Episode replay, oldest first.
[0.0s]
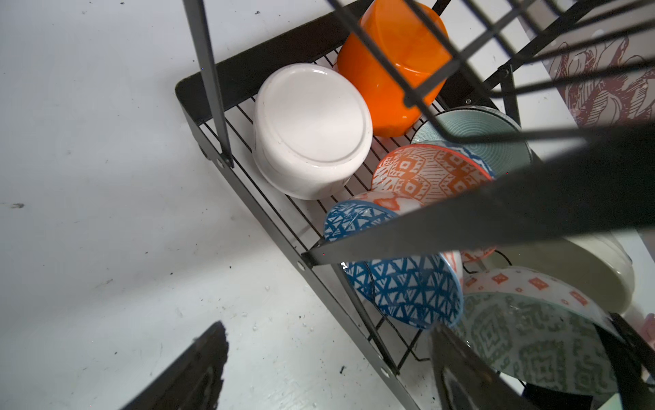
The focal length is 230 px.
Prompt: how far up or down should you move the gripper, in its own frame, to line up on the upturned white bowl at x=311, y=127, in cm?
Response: Up by 5.4 cm

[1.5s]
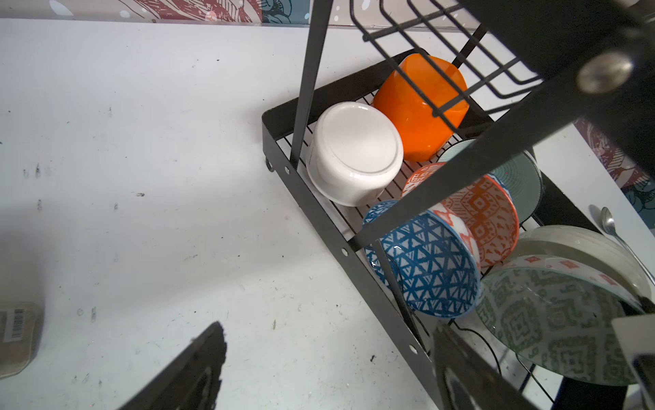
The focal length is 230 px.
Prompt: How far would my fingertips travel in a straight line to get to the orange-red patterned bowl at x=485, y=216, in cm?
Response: 25.6 cm

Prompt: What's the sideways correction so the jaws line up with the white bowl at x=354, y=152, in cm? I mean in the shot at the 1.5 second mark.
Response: Right by 3.2 cm

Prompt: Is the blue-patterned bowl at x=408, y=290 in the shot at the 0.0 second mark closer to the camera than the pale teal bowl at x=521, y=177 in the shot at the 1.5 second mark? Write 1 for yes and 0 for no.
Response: 1

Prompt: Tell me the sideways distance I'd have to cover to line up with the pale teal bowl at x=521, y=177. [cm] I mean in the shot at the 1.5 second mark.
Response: Right by 21.7 cm

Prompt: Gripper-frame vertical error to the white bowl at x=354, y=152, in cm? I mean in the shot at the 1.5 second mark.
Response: Up by 2.3 cm

